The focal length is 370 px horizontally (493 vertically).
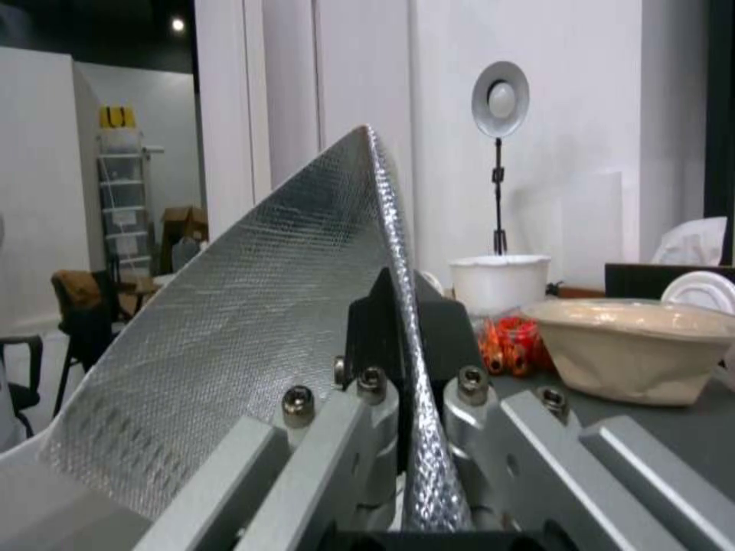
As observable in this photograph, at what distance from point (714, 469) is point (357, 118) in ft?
4.55

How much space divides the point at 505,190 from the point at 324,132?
0.69m

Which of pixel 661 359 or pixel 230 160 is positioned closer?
pixel 661 359

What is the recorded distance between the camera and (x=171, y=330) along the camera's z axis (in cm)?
16.9

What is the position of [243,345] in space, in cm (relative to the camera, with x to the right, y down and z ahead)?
(-6.2, 2.5, 18.0)

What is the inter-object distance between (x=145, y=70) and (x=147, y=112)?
411 millimetres

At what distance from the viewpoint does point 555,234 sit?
102.1 cm

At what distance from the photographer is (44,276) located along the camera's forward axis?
108.87 inches

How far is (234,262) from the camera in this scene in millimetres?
172

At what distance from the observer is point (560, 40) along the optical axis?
3.196 feet

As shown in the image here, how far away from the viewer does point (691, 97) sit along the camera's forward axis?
859mm

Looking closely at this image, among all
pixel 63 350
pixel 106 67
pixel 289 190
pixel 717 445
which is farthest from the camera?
pixel 106 67

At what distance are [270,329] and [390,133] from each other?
145.7 centimetres

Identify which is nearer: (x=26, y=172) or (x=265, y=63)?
(x=265, y=63)

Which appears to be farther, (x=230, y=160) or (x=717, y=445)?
(x=230, y=160)

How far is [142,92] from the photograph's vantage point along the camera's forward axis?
4848 millimetres

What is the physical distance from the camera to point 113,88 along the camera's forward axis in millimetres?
4689

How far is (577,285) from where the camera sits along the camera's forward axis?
935mm

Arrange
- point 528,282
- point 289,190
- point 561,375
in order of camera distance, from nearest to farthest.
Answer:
point 289,190 < point 561,375 < point 528,282

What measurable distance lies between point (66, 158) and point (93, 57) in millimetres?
2399

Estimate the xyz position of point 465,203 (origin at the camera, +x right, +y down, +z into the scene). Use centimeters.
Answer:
(34.5, -20.1, 134.3)

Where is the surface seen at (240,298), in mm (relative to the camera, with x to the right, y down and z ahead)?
(-61, 7, 176)

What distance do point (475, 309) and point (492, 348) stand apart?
30.2 cm
